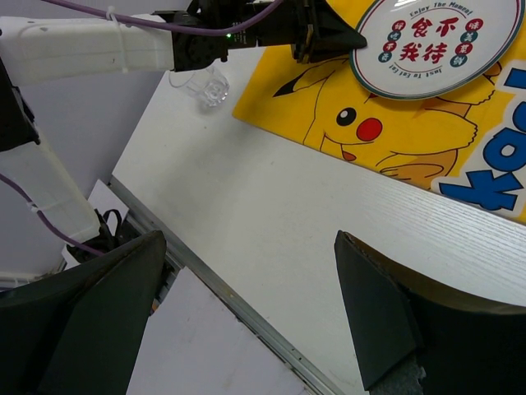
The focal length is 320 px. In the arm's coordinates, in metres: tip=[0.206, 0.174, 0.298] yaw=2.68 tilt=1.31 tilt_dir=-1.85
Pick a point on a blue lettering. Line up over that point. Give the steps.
Blue lettering: at (486, 191)
Spot straight below the gripper: (395, 292)
Gap right in the picture ≈ 0.108 m
Gap up in the picture ≈ 0.099 m
Picture right, in the arm's axes = (cos(yaw), sin(yaw)) = (cos(2.68), sin(2.68)) = (-0.895, 0.445)
Picture up, in the arm's axes = (-sin(yaw), cos(yaw)) = (-0.445, -0.895)
Move = gap right · picture right + gap up · picture up = 0.108 · (-0.895, 0.445) + 0.099 · (-0.445, -0.895) = (-0.141, -0.041) m
Goal = tip + move = (0.206, 0.174) + (-0.141, -0.041) = (0.065, 0.133) m
Distance to move = √((-0.141)² + (-0.041)²) = 0.147 m
Already lined up (within 0.02 m)? 0.147 ≥ 0.02, so no
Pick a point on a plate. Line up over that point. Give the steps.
Plate: at (428, 45)
Spot straight below the gripper: (395, 292)
Gap right in the picture ≈ 0.088 m
Gap up in the picture ≈ 0.308 m
Picture right, in the arm's axes = (cos(yaw), sin(yaw)) = (cos(2.68), sin(2.68)) = (-0.895, 0.445)
Picture up, in the arm's axes = (-sin(yaw), cos(yaw)) = (-0.445, -0.895)
Move = gap right · picture right + gap up · picture up = 0.088 · (-0.895, 0.445) + 0.308 · (-0.445, -0.895) = (-0.216, -0.237) m
Goal = tip + move = (0.206, 0.174) + (-0.216, -0.237) = (-0.010, -0.063) m
Distance to move = √((-0.216)² + (-0.237)²) = 0.321 m
Already lined up (within 0.02 m)? 0.321 ≥ 0.02, so no
